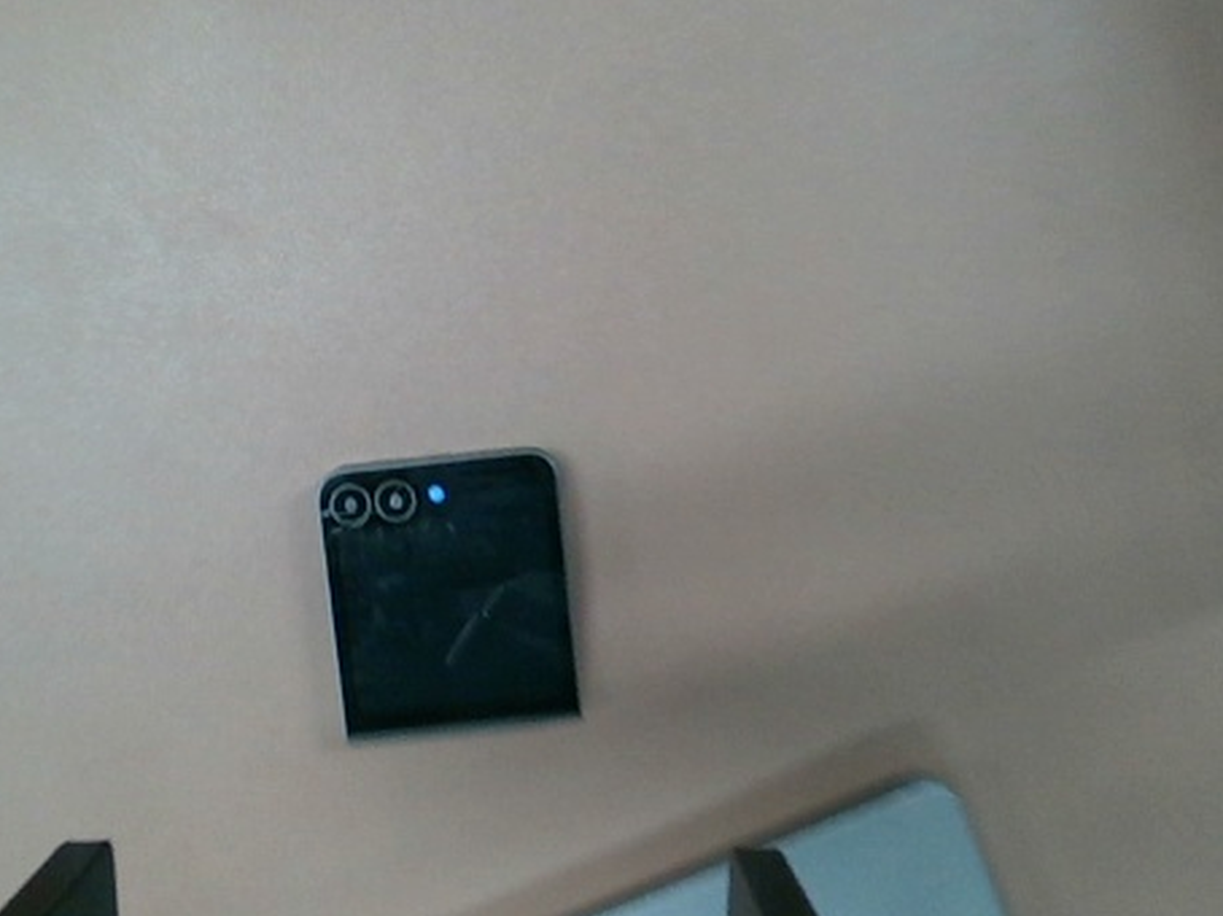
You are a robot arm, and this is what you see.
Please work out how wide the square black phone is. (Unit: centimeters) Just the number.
7.1

